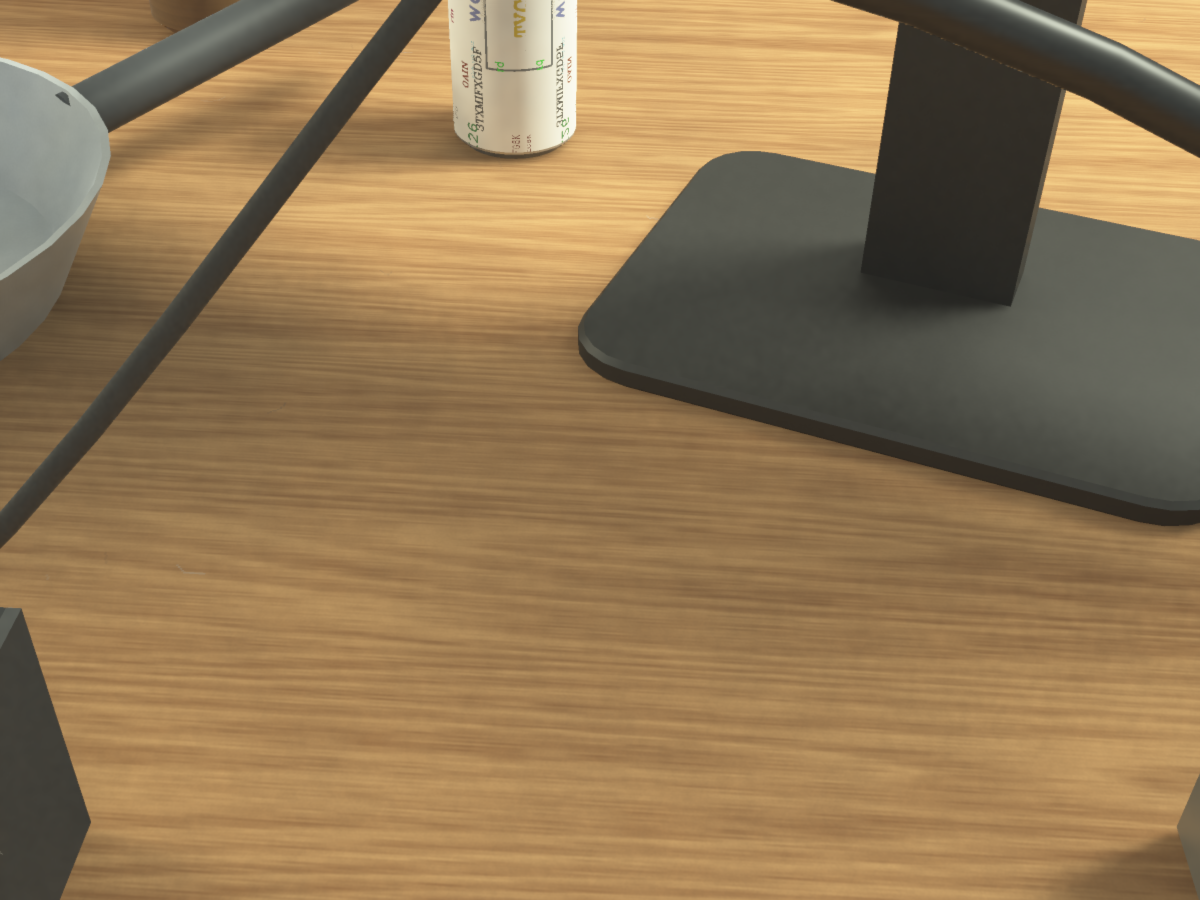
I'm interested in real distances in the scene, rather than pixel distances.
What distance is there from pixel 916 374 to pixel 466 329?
0.517 feet

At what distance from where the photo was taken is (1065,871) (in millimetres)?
341

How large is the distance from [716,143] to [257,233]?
1.493ft

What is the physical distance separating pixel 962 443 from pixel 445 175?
259 millimetres

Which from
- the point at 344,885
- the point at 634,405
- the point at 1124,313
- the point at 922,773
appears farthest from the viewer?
the point at 1124,313

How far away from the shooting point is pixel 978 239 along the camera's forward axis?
0.50 metres

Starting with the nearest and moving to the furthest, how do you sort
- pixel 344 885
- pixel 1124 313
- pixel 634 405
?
pixel 344 885
pixel 634 405
pixel 1124 313

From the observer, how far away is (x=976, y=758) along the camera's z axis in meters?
0.37

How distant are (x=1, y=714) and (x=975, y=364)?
32.4cm

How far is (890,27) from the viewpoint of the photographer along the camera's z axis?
2.410 feet

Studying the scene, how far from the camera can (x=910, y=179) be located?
0.50 m

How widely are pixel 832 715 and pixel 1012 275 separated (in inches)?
7.96

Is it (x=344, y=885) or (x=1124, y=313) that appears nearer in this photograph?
(x=344, y=885)

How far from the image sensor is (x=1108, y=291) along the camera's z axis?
1.716 feet

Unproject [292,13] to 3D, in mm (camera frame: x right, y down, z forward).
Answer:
(-127, -181, 598)

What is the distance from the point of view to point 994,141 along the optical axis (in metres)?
0.48

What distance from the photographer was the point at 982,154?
48.5cm

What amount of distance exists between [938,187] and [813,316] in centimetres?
6.1

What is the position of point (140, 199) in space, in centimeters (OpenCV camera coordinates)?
(-18.5, -10.1, 58.3)

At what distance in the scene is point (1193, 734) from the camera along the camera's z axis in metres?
0.37

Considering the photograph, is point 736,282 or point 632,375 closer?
point 632,375

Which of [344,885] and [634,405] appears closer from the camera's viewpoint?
[344,885]

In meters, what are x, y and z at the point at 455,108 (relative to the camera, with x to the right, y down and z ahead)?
(-0.062, -0.146, 0.615)
